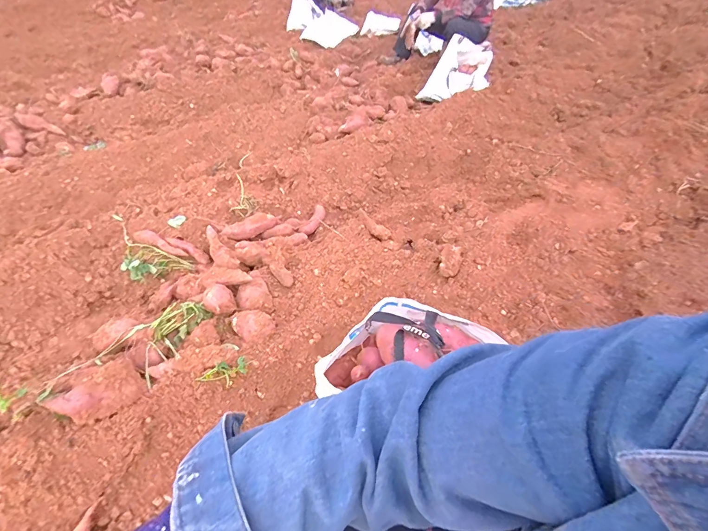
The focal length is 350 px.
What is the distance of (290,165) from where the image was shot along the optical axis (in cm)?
151.1

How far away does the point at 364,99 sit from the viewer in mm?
2084

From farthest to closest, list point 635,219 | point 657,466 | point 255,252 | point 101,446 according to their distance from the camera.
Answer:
point 635,219
point 255,252
point 101,446
point 657,466

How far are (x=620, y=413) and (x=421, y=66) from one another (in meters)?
2.593

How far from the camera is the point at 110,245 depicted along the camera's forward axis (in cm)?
130.6

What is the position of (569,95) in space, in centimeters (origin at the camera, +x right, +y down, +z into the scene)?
(129.7, -102.1, 210.3)

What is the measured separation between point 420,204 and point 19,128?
7.106 ft

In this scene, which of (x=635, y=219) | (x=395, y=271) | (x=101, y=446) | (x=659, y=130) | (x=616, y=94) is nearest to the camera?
(x=101, y=446)

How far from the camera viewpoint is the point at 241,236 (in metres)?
1.338

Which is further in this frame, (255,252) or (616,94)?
(616,94)

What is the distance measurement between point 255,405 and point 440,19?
7.361ft

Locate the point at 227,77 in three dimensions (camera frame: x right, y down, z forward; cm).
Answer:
(-82.4, -121.9, 227.4)

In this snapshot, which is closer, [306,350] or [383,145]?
[306,350]

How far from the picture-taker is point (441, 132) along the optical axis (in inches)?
72.83

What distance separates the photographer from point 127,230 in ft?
4.307

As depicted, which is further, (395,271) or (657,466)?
(395,271)

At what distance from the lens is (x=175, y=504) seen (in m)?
0.279

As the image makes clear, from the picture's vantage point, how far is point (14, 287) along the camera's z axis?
1156mm

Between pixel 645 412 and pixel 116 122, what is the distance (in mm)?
2621

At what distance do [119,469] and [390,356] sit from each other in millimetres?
688

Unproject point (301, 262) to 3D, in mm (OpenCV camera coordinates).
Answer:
(-178, -10, 1186)

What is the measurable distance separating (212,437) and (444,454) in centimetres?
21.5

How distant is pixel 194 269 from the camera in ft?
4.310
